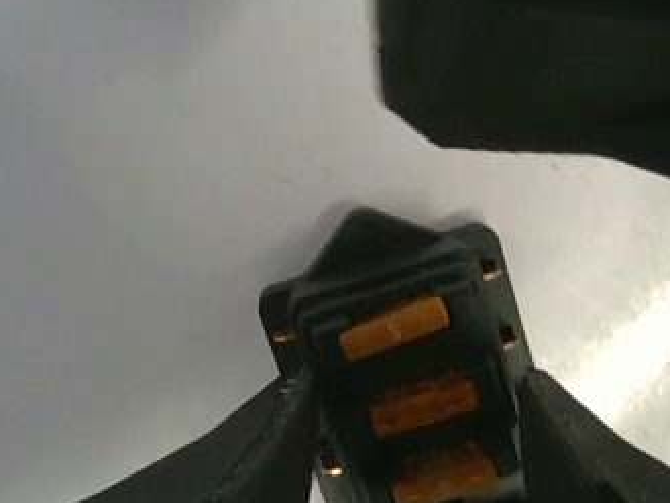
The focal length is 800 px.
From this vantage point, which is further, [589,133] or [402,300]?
[402,300]

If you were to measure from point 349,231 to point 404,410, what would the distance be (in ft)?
0.134

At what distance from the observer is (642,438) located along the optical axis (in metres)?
0.182

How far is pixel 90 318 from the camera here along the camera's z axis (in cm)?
17.7

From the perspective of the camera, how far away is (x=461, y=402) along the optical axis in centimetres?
14.4

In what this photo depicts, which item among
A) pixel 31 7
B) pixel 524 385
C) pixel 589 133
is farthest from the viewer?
pixel 31 7

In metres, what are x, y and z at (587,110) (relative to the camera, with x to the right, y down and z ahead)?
(0.025, -0.014, 0.079)

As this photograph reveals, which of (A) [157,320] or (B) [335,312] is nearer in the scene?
(B) [335,312]

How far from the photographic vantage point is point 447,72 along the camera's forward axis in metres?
0.083

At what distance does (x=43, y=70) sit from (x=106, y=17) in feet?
0.055

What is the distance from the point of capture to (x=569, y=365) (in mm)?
179

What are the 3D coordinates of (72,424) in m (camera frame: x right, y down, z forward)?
(-0.058, 0.038, 0.181)

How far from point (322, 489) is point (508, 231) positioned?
0.228 ft

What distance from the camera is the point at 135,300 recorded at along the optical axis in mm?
176

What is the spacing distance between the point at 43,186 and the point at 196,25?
4.6 centimetres

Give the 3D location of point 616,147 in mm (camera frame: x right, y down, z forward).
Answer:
(29, -11, 79)

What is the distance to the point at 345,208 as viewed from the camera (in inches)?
6.80

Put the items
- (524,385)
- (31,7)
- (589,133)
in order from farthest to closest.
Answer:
(31,7) > (524,385) > (589,133)

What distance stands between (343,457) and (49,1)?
107mm

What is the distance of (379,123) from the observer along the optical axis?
0.557 ft

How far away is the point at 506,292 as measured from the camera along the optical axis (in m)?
0.164

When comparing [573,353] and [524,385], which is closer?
[524,385]

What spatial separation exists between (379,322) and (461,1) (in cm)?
8.0
